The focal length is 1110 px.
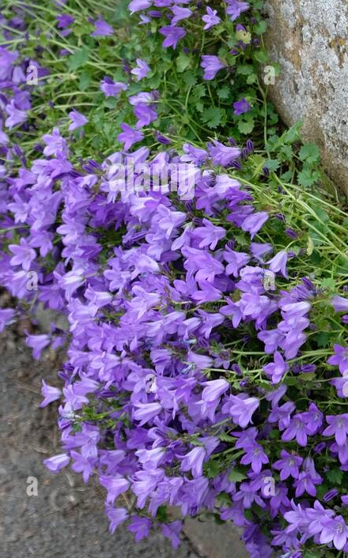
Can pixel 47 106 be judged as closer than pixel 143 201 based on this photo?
No

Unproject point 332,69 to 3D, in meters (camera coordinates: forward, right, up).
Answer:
(2.64, 0.38, 0.50)

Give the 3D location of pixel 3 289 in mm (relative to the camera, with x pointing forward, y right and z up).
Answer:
(4415, -677, -42)

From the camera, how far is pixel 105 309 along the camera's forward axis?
2.74m

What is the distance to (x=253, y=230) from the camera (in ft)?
8.09

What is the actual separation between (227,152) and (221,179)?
0.44ft

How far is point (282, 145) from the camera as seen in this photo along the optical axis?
8.94 ft

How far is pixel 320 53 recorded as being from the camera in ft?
8.77

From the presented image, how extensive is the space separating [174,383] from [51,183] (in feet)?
2.64

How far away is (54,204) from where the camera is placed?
2966 mm

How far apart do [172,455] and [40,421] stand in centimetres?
143

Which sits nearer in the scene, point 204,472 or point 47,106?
point 204,472

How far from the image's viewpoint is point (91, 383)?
8.91 feet

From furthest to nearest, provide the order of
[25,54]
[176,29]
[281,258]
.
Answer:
[25,54], [176,29], [281,258]

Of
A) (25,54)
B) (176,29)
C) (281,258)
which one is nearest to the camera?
(281,258)

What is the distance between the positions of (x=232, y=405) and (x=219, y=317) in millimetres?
190

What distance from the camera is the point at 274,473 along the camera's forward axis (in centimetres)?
262

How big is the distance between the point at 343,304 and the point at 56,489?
159 cm

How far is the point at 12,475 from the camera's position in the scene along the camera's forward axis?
3.64 meters

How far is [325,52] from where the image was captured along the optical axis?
2.65 m

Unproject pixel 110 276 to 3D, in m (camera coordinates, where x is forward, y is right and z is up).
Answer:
(2.71, -0.16, 0.01)

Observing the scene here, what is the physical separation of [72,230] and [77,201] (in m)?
0.09
